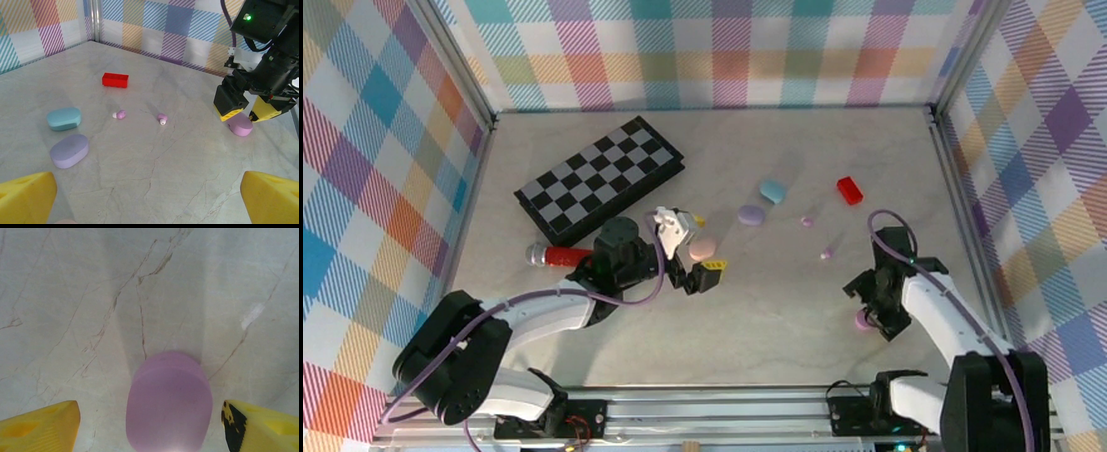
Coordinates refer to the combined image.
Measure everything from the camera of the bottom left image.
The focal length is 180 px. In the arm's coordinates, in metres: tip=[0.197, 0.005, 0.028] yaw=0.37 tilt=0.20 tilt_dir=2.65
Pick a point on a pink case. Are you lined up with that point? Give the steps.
Pink case: at (168, 408)
Spot straight below the gripper: (150, 409)
Error right in the picture ≈ 0.009 m
Error up in the picture ≈ 0.007 m
Picture right, in the arm's axes = (cos(yaw), sin(yaw)) = (cos(0.37), sin(0.37)) = (0.932, 0.362)
Picture up, in the arm's axes = (-sin(yaw), cos(yaw)) = (-0.362, 0.932)
Move = error right * picture right + error up * picture up = 0.009 * (0.932, 0.362) + 0.007 * (-0.362, 0.932) = (0.006, 0.010) m
Target = tip + move = (0.197, 0.005) + (0.006, 0.010) = (0.203, 0.015) m
Distance to move = sqrt(0.006^2 + 0.010^2) = 0.012 m
Lined up (within 0.02 m)? 0.012 < 0.02, so yes
